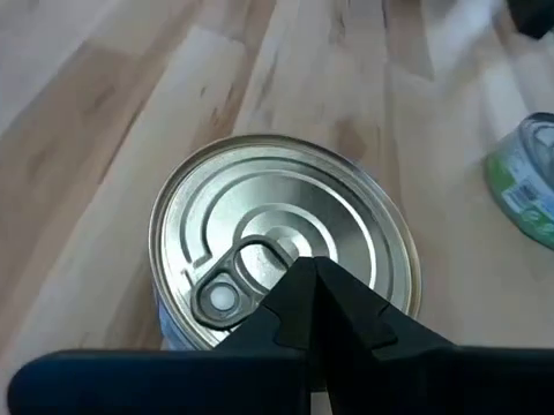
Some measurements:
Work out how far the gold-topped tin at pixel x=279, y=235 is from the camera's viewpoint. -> Maybe 11.9 cm.
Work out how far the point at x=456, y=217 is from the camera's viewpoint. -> Maybe 20.6 cm.
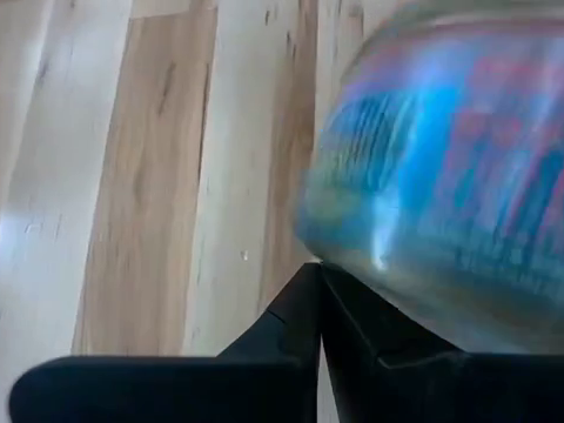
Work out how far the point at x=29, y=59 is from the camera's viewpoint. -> Maybe 18.2 cm.
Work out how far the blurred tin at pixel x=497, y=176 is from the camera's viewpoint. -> Maybe 8.5 cm.
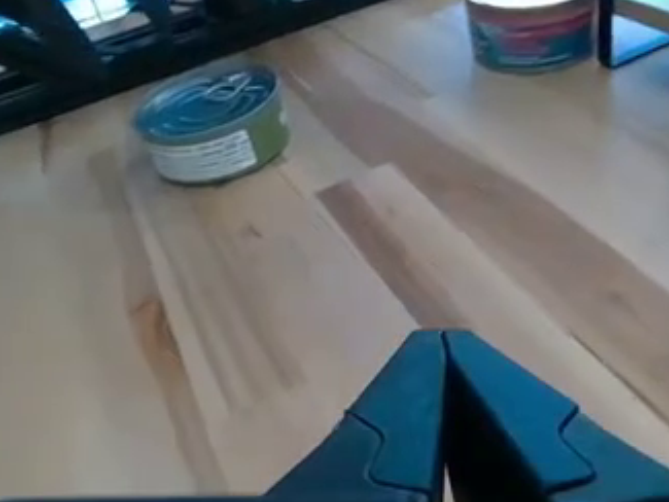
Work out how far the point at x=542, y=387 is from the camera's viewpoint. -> Maybe 8.1 cm.
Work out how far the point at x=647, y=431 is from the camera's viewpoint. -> Maybe 20.5 cm.
